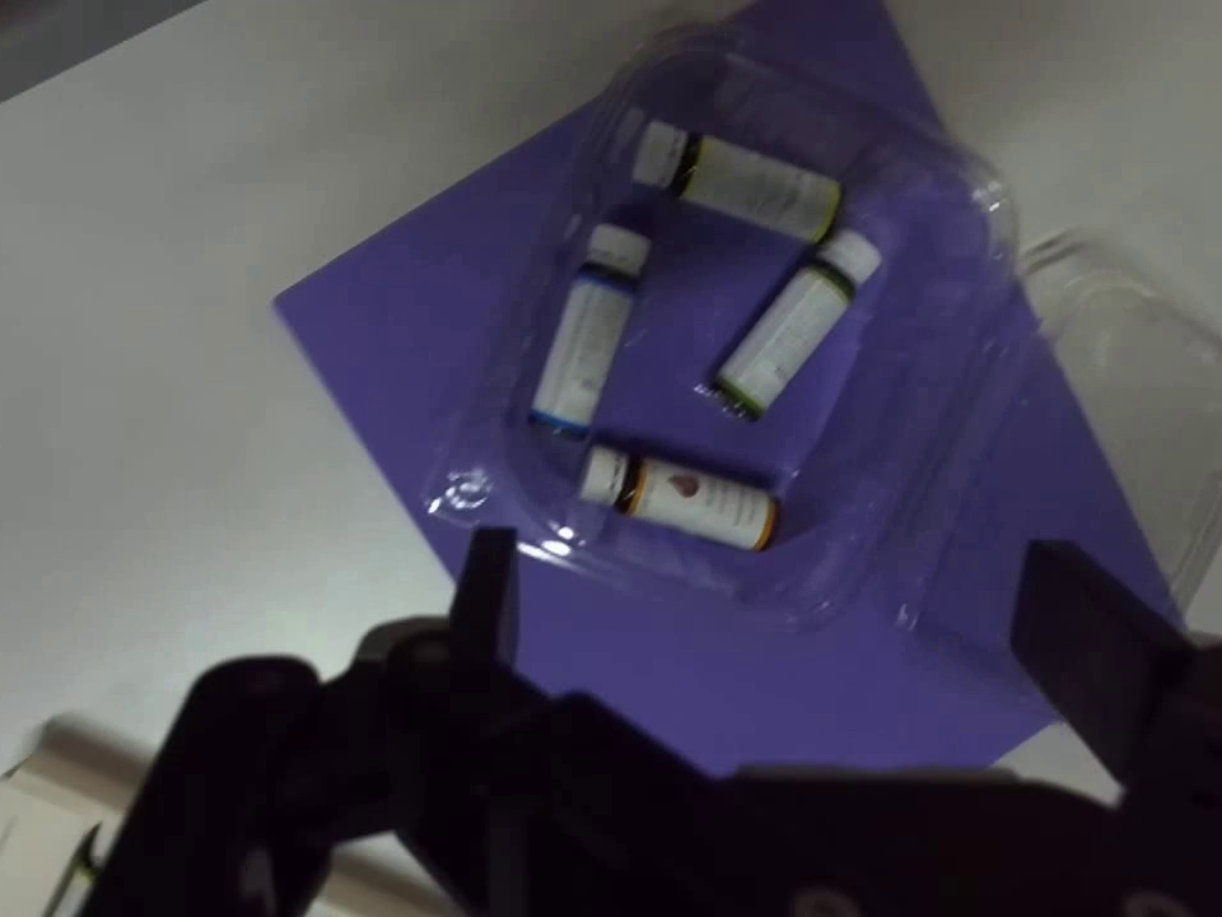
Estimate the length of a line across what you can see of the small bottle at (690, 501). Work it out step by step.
Real size: about 7.7 cm
Edges: (585, 471), (773, 525)
Apparent size = sqrt((773 - 585)^2 + (525 - 471)^2) = 196 px
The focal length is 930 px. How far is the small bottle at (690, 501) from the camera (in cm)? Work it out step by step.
Distance from the camera = focal length * real size / apparent size = 930 * 7.7 / 196 = 36.5 cm
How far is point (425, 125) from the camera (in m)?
0.353
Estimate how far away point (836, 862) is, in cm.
7.4
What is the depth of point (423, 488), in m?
0.373
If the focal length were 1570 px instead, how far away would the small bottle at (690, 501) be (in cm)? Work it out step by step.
Distance from the camera = focal length * real size / apparent size = 1570 * 7.7 / 196 = 61.7 cm
